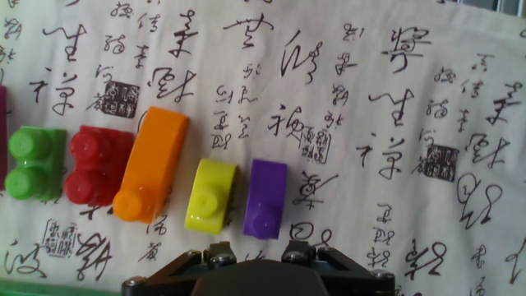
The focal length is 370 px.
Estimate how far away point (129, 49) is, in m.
0.340
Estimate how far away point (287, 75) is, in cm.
34.4
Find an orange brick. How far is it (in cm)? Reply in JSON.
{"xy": [152, 164], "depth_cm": 30.4}
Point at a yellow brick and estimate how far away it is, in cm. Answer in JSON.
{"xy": [210, 196], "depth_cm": 28.6}
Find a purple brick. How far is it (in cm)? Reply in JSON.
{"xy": [266, 198], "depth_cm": 30.6}
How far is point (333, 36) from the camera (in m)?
0.345
